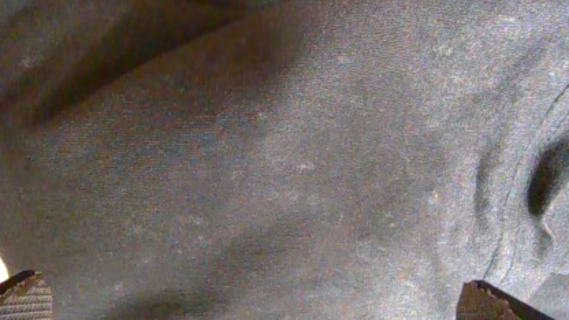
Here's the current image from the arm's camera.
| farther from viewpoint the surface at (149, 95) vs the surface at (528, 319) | The surface at (149, 95). |
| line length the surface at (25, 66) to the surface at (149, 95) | 42 mm. |
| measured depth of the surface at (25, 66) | 131 mm. |
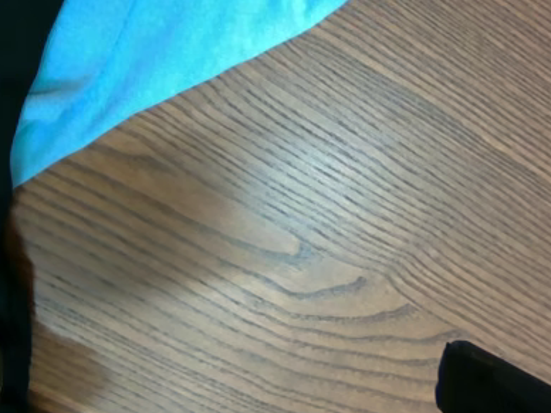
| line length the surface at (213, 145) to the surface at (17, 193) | 91 mm. |
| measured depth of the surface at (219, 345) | 228 mm. |
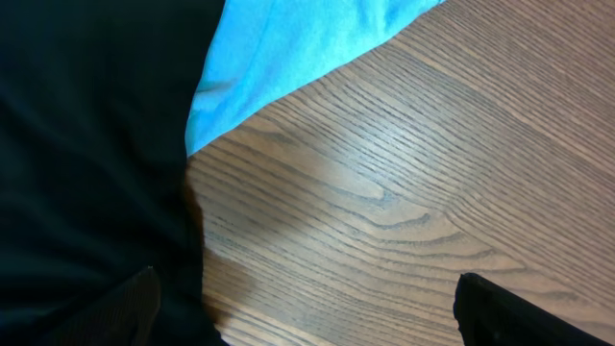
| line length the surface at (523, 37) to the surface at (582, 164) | 106 mm. |
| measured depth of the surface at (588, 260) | 245 mm. |
